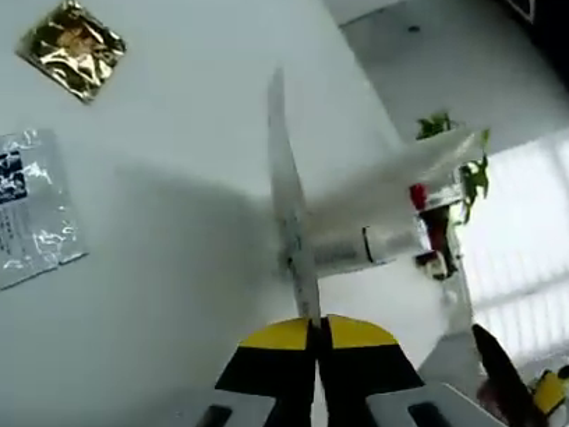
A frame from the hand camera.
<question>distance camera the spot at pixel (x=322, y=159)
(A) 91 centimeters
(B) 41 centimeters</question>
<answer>(B)</answer>
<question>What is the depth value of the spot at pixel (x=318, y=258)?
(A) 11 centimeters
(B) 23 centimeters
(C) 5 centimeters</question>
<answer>(B)</answer>
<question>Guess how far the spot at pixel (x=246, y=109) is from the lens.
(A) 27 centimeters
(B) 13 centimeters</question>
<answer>(A)</answer>
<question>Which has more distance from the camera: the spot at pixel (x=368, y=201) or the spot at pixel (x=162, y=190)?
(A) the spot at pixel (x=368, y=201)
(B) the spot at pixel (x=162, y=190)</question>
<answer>(A)</answer>
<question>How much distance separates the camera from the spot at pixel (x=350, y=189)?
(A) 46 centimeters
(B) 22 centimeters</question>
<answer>(B)</answer>
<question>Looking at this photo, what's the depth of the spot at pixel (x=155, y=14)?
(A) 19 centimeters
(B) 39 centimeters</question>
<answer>(A)</answer>
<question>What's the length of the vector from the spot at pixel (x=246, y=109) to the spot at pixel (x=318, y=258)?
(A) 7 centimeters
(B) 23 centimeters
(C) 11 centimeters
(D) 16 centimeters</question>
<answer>(D)</answer>
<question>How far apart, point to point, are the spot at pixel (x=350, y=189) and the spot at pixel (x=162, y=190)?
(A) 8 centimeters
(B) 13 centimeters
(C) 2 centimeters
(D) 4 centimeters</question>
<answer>(B)</answer>
